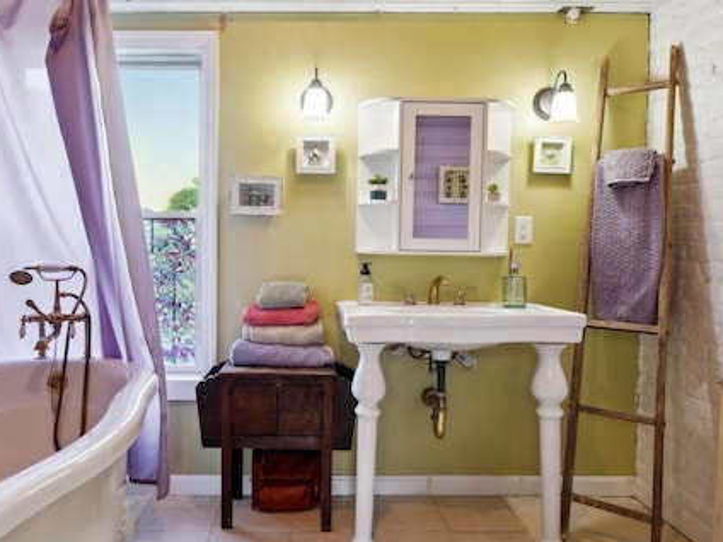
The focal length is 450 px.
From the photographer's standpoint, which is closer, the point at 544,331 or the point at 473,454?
the point at 544,331

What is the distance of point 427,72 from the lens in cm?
209

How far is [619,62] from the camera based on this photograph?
2.18 m

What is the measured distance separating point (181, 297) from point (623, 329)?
197 cm

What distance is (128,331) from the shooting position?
1570mm

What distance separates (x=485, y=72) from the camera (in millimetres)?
2125

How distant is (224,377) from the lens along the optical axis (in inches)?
68.8

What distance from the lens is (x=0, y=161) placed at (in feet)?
4.92

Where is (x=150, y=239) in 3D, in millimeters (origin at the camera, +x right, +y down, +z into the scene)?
(-1036, -156, 2081)

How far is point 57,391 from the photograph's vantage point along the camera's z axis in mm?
1513

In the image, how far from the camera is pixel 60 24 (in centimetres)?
143

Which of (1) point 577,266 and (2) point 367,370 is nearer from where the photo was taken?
(2) point 367,370

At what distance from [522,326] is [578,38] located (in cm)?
141

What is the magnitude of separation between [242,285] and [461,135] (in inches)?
47.8

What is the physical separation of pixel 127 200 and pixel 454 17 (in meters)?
1.67

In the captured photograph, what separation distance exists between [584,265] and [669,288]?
36 cm

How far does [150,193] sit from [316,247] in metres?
0.86

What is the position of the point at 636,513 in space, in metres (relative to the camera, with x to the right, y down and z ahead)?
(1.03, 0.92, 1.85)

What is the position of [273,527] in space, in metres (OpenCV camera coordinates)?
(-0.37, 1.06, 1.86)

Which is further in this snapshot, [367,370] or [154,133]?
[154,133]

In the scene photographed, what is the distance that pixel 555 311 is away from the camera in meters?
1.96
